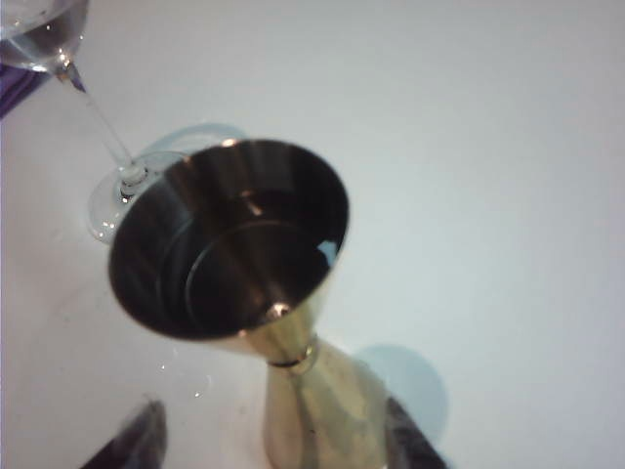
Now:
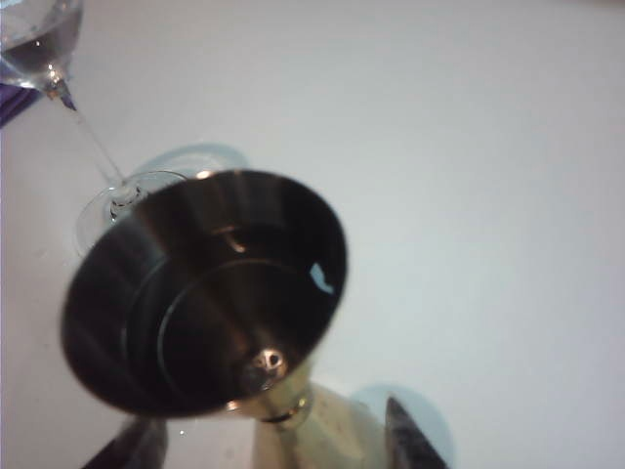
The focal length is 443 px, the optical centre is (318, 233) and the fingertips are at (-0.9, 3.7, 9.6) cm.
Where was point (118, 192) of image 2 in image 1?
[128, 173]
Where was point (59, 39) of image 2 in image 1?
[68, 22]
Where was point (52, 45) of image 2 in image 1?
[62, 29]
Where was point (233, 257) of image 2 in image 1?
[250, 219]
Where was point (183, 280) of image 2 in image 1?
[206, 239]
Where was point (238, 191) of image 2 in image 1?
[254, 159]
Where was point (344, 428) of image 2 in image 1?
[346, 377]
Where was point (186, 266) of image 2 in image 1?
[209, 226]
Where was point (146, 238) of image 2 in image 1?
[177, 199]
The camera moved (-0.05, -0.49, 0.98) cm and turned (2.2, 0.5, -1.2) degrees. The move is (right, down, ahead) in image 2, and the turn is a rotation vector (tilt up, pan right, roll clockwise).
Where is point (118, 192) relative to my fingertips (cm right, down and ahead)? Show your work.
Same point in image 1: (128, 173)
Lens distortion: small
Without the rotation = (128, 173) rotated by (-2.2, -0.5, 1.2) degrees = (125, 186)
Shift in x = 125 − 118 = 7 px, too small to triangulate
Estimated depth ≈ 24.7 cm
Right of the camera ≈ -11.0 cm
Down from the camera ≈ -2.2 cm
Offset = (right, down, depth) − fingertips = (-11.0, -2.2, 24.7) − (-0.9, 3.7, 9.6) = (-10.1, -5.9, 15.1) cm
Between the fingers? no
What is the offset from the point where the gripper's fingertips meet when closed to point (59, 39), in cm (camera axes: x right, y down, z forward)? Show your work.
Same point in image 1: (68, 22)
Lens distortion: small
Without the rotation = (68, 22) rotated by (-2.2, -0.5, 1.2) degrees = (72, 36)
Shift in x = 72 − 59 = 13 px
Pixels from centre = 72 − 318 = -246 px
Depth = (focal length × move right − pixels from centre × move ahead) ÷ shift = (443 × (-0.05) − (-246) × 0.98) ÷ 13 = (-22.15 − (-241.08)) ÷ 13 = 218.93 ÷ 13 = 16.8 cm
Right of the camera = (x − centre x) × depth ÷ focal length = (59 − 318) × 16.8 ÷ 443 = -9.8 cm
Down from the camera = (y − centre y) × depth ÷ focal length = (39 − 233) × 16.8 ÷ 443 = -7.4 cm
Offset = (right, down, depth) − fingertips = (-9.8, -7.4, 16.8) − (-0.9, 3.7, 9.6) = (-8.9, -11.1, 7.2) cm
Between the fingers? no
